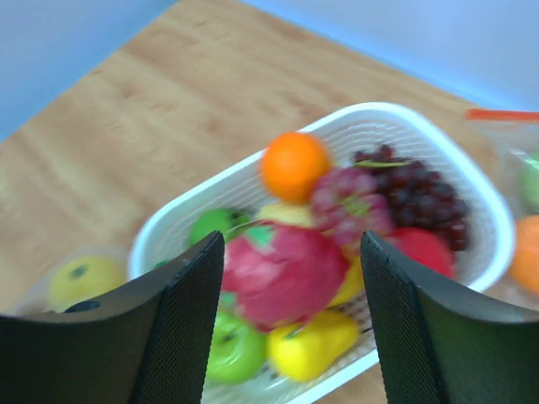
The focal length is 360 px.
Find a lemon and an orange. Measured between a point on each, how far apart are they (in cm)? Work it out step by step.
Lemon: at (86, 277), depth ≈ 44.6 cm
Orange: at (296, 159), depth ≈ 35.3 cm
Difference in the image plane ≈ 29.4 cm
Depth difference = 44.6 − 35.3 = 9.3 cm
Distance = √(difference in the image plane² + depth difference²) = √(29.4² + 9.3²) = 30.8 cm
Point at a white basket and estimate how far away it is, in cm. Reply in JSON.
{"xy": [358, 126], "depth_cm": 43.9}
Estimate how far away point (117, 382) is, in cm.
6.4
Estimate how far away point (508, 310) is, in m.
0.068
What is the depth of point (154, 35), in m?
0.676
